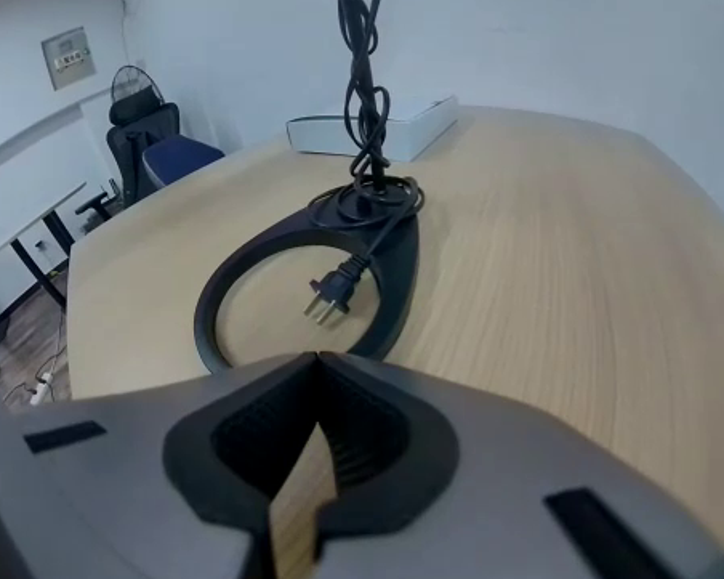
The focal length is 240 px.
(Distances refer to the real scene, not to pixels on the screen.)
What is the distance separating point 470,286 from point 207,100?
1.885 meters

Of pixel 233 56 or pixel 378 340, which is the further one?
pixel 233 56

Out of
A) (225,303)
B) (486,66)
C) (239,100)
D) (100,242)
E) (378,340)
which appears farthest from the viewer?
(239,100)

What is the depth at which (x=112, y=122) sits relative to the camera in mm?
700

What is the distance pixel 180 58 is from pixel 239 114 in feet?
2.525

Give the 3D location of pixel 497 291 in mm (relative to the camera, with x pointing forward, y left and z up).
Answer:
(158, -91, -4)

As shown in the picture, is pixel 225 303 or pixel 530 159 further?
pixel 530 159

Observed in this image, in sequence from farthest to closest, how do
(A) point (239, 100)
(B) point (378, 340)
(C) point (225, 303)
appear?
(A) point (239, 100)
(C) point (225, 303)
(B) point (378, 340)

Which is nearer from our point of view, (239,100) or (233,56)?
(233,56)

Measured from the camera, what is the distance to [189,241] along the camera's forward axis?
235 millimetres

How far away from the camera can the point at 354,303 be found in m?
0.159

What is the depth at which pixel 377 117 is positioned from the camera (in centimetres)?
15.2

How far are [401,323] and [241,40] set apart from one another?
4.828 feet

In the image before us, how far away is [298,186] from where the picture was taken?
0.976 feet

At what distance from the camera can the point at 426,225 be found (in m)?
0.210

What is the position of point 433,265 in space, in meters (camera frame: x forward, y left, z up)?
(0.178, -0.053, 0.017)

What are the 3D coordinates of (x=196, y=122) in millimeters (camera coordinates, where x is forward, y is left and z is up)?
(1302, 1266, 1249)

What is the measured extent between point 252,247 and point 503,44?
86.4 centimetres

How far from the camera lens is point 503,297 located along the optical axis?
15.4cm

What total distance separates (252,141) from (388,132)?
1.326 meters

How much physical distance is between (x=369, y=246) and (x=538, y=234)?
0.499ft

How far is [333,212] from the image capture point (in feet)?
0.644

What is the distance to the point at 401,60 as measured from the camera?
1.939 feet
